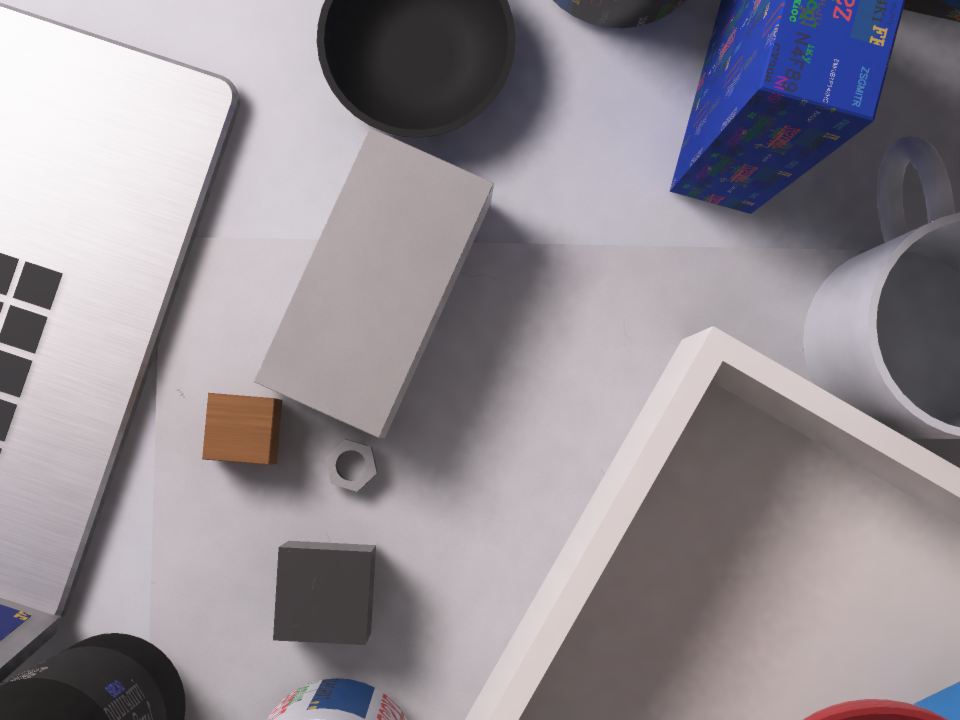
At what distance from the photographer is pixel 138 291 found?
608mm

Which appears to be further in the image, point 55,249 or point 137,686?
point 55,249

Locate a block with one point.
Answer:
[376,284]

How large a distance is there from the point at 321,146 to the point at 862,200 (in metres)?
0.23

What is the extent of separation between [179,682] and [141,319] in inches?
5.92

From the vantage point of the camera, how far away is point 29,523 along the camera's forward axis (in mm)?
602

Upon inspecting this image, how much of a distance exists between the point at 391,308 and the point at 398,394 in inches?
1.32

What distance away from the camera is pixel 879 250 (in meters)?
0.56

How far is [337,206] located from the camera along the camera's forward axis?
573 mm

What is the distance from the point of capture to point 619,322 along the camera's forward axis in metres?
0.62

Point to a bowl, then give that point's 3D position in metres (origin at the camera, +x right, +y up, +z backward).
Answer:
(416, 60), at (-0.027, 0.127, -0.623)

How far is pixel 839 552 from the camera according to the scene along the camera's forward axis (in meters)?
0.61

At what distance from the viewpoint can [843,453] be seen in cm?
60.5

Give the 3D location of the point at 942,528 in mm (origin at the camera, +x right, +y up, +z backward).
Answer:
(194, -71, -616)

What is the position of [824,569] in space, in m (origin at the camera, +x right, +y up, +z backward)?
(0.144, -0.087, -0.615)

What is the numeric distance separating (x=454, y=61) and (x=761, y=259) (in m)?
0.15

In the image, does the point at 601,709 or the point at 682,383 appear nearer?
the point at 682,383

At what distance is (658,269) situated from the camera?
0.62 metres
